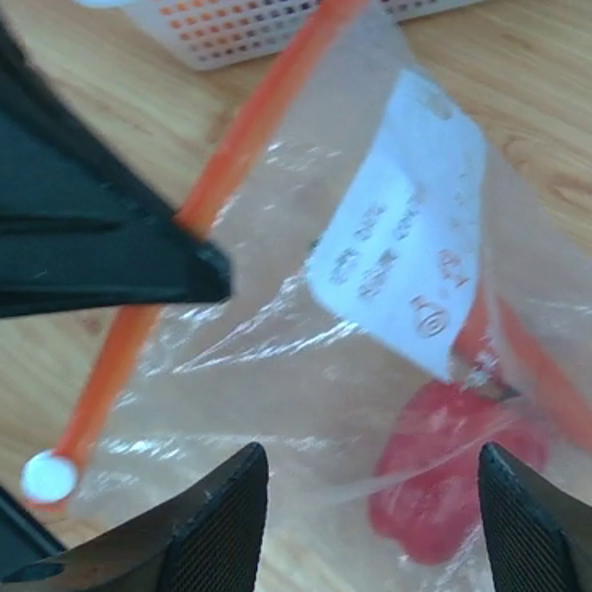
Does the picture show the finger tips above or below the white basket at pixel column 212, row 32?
Below.
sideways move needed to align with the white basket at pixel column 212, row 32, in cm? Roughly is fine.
11 cm left.
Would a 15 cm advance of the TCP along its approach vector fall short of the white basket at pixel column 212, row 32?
Yes.
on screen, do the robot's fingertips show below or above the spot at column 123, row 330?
Below.
